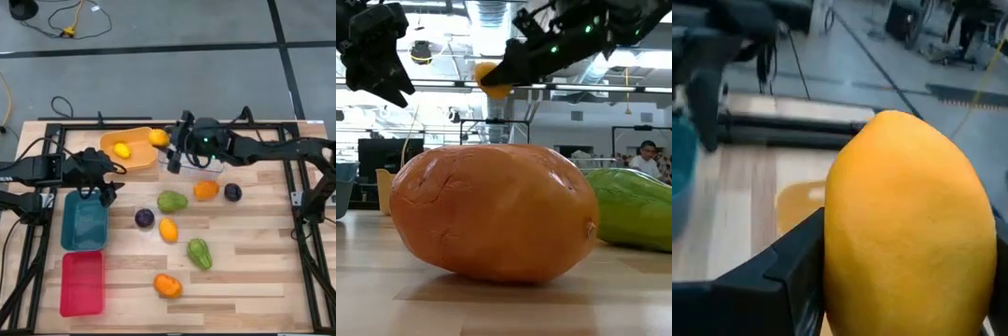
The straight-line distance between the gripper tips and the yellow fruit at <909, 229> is 1.3 inches.
